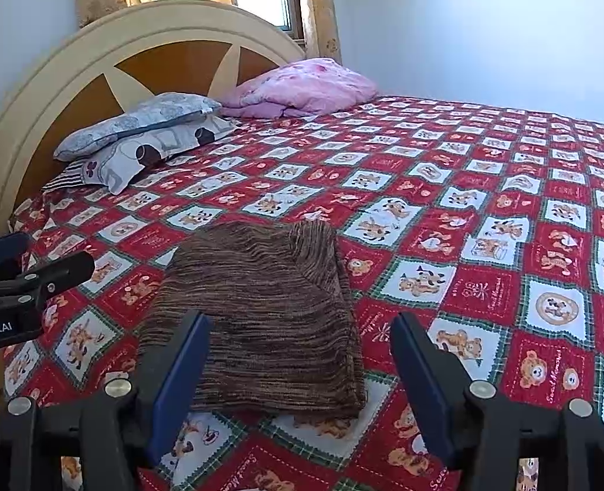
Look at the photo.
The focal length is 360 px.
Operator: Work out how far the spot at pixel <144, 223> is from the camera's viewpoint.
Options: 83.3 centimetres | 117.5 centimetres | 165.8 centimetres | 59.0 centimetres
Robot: 59.0 centimetres
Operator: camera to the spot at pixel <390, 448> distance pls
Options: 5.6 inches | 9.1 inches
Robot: 9.1 inches
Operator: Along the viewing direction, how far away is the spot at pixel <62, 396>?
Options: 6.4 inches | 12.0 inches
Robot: 12.0 inches
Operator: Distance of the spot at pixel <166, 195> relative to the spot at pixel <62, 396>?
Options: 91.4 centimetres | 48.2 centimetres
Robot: 48.2 centimetres
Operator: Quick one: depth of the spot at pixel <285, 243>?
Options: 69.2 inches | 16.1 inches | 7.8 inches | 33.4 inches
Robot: 16.1 inches
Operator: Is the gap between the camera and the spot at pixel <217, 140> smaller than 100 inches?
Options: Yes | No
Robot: Yes
